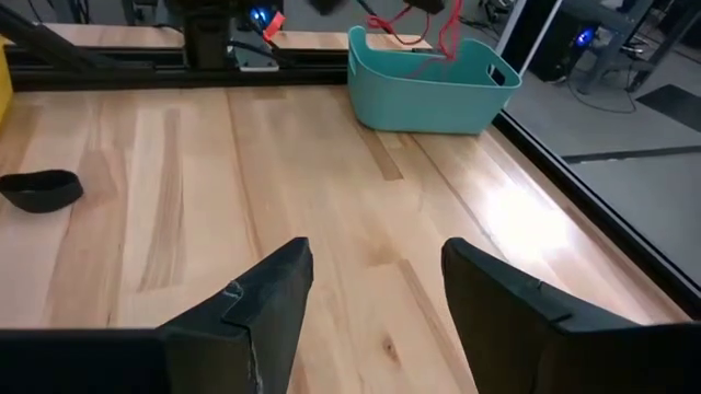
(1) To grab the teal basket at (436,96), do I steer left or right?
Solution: right
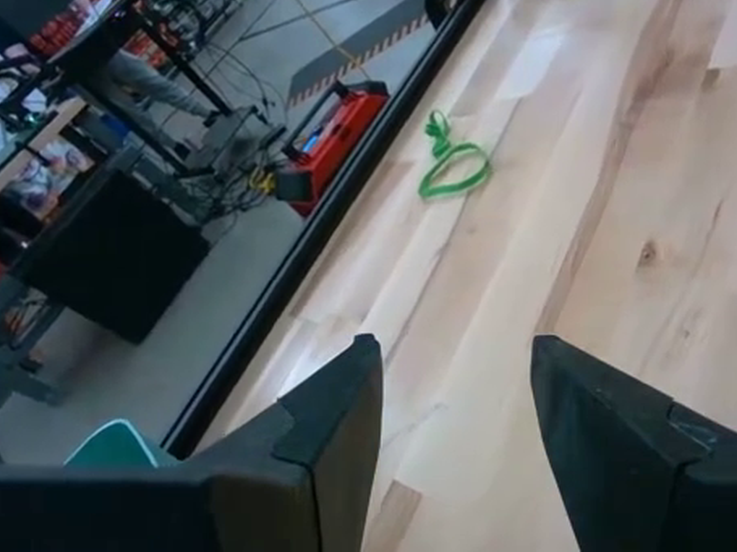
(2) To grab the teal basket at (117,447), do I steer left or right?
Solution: left
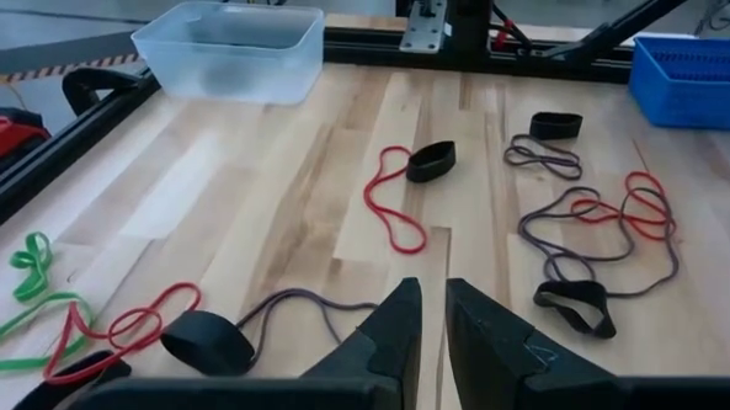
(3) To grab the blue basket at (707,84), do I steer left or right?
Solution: right
